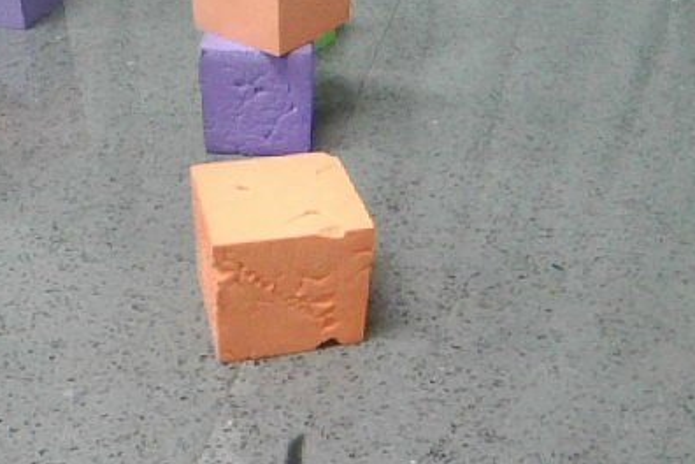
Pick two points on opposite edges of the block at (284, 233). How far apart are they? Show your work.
Actual size: about 8.0 cm
Edges: (277, 158), (296, 350)
Size in the image = sqrt((296 - 277)^2 + (350 - 158)^2) = 193 px
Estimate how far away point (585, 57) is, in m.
0.575
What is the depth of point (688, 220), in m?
0.430
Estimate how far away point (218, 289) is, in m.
0.331
